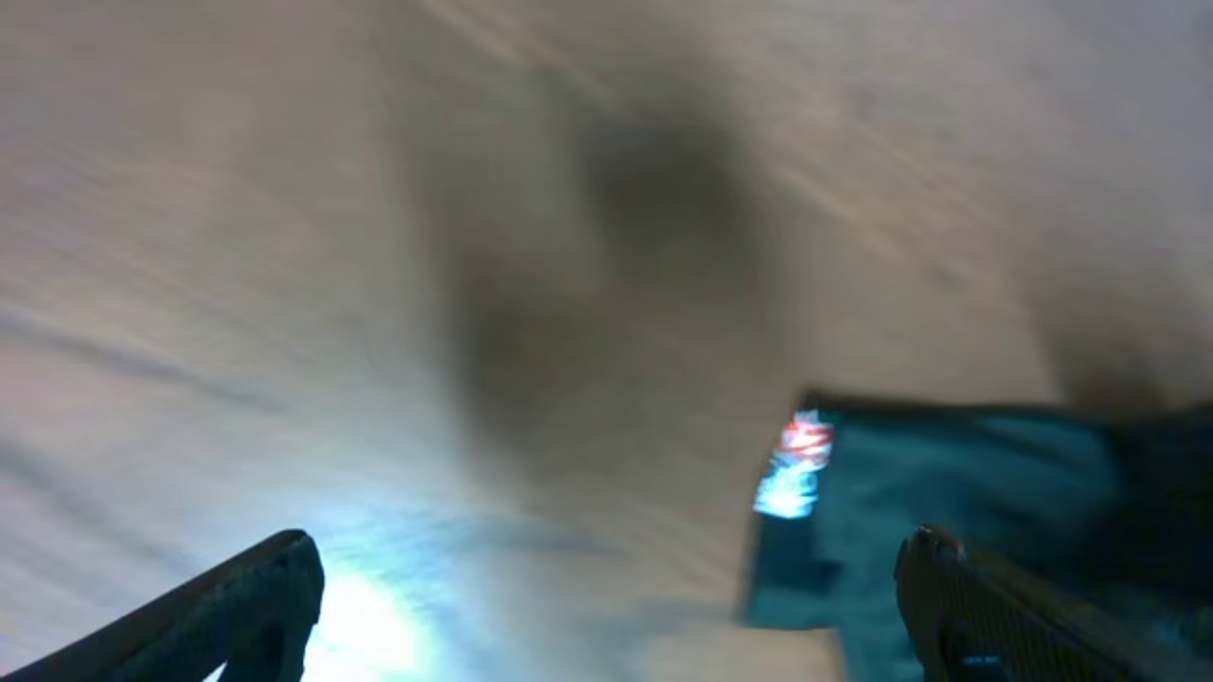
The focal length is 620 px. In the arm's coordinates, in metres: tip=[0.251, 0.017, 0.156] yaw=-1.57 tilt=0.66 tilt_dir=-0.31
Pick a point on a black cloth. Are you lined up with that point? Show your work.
Black cloth: at (1071, 491)
Going straight down, the gripper lands at: (512, 487)
Error right in the image ≈ 0.282 m
Error up in the image ≈ -0.004 m
Image right, in the arm's axes = (cos(yaw), sin(yaw)) = (cos(-1.57), sin(-1.57)) = (0.001, -1.000)
Image up, in the arm's axes = (-sin(yaw), cos(yaw)) = (1.000, 0.001)
Move = error right × image right + error up × image up = 0.282 × (0.001, -1.000) + (-0.004) × (1.000, 0.001) = (-0.004, -0.282) m
Target = tip + move = (0.251, 0.017) + (-0.004, -0.282) = (0.247, -0.265) m
Distance to move = √((-0.004)² + (-0.282)²) = 0.282 m
Lined up (within 0.02 m)? 0.282 ≥ 0.02, so no
